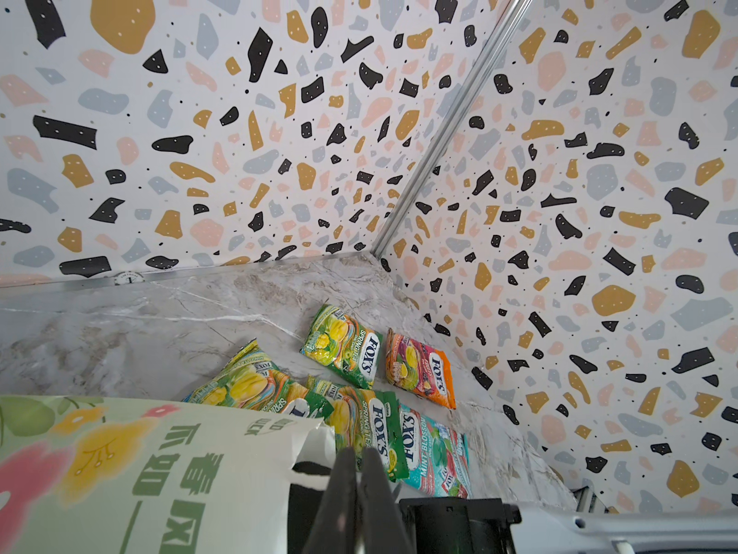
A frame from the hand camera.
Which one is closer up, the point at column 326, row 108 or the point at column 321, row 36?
It looks like the point at column 321, row 36 is nearer.

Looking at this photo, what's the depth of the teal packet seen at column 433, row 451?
Its depth is about 498 mm.

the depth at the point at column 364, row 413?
Somewhere near 489 mm.

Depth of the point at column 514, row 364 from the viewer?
The depth is 744 mm.

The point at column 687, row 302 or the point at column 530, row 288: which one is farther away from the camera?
I think the point at column 530, row 288.

